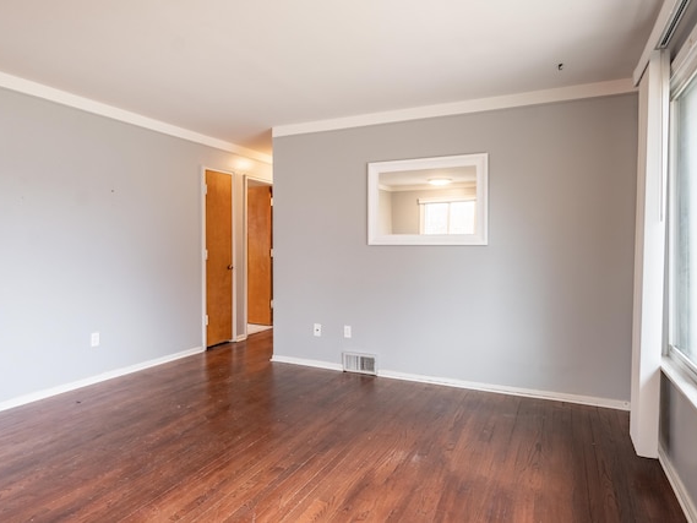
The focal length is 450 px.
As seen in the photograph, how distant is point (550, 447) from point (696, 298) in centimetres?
117

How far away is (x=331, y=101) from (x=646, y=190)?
243 centimetres

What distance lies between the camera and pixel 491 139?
3.75 metres

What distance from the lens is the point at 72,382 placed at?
3681 mm

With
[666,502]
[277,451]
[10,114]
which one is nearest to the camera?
[666,502]

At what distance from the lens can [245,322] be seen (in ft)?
19.0

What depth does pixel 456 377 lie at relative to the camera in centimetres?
390

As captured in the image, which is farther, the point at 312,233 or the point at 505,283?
the point at 312,233

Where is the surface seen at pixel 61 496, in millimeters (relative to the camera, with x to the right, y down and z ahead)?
(-1394, 1142, 2125)

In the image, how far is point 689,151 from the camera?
238 cm

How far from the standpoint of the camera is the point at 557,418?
10.4ft

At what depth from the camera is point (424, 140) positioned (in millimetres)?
4010

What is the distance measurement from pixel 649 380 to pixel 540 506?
1.01 m

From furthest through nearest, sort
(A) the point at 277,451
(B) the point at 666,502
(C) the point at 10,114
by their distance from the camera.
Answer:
1. (C) the point at 10,114
2. (A) the point at 277,451
3. (B) the point at 666,502

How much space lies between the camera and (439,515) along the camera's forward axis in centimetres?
203

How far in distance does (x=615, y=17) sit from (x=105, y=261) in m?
4.15

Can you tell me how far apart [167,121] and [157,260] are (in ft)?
4.58

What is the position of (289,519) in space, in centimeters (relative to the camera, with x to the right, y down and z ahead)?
(-26, 115, 198)

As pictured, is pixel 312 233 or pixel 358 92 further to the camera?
pixel 312 233

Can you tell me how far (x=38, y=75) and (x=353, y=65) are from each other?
7.54 feet

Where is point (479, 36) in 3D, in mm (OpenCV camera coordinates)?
(778, -1342, 2672)

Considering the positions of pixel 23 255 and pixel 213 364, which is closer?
pixel 23 255

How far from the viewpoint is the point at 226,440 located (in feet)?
9.05
